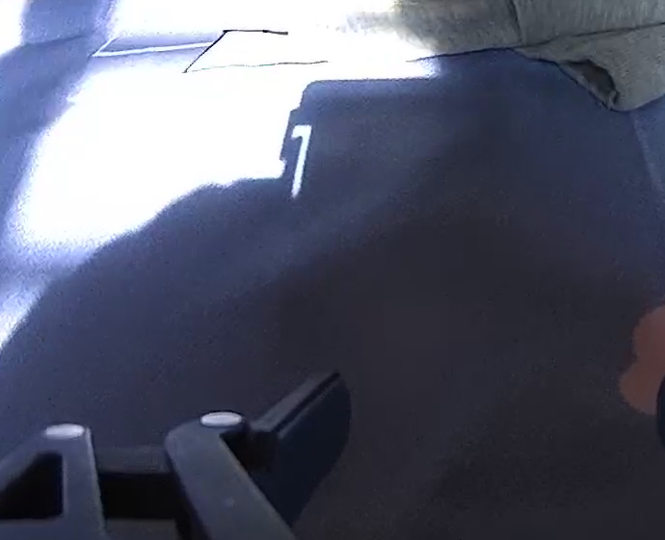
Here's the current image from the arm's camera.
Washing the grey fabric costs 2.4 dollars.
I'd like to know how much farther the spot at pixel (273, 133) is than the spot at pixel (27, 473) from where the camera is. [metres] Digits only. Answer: 0.190
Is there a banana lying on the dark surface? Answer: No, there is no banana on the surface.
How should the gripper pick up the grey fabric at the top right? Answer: Pinch a loose edge or fold of the fabric gently and lift it slowly so it doesn't snag.
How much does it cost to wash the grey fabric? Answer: It costs 2.4 dollars to wash the grey fabric.
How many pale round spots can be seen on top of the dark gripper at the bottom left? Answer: There are two pale round spots on the gripper.
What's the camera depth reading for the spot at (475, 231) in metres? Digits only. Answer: 0.236
